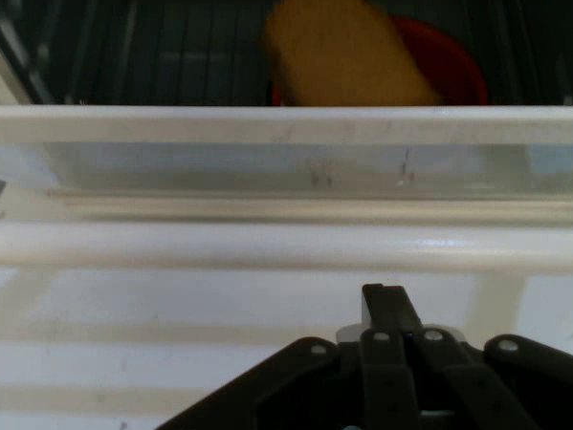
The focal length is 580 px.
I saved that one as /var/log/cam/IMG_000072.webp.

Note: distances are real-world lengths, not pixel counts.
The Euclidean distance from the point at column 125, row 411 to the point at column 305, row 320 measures 147 mm.
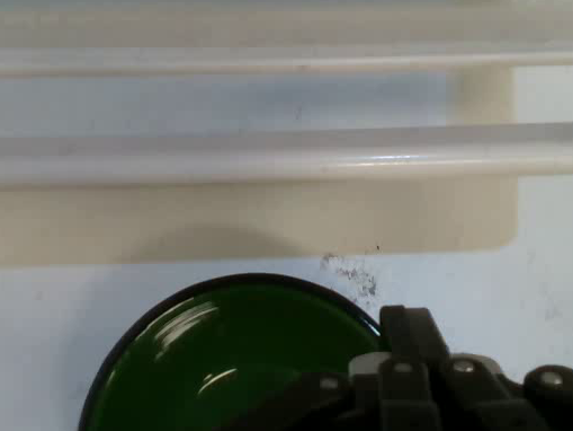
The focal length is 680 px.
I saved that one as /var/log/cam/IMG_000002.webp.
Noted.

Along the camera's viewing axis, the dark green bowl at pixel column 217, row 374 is 354 mm out.
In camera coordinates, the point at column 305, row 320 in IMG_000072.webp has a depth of 441 mm.
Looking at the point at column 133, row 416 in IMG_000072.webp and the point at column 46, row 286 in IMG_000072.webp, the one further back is the point at column 46, row 286 in IMG_000072.webp.
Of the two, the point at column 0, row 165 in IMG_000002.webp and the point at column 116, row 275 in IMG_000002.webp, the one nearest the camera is the point at column 0, row 165 in IMG_000002.webp.
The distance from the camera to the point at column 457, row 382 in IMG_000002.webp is 131 mm.
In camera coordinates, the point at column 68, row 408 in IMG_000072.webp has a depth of 429 mm.
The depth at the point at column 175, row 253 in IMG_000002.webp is 388 mm.
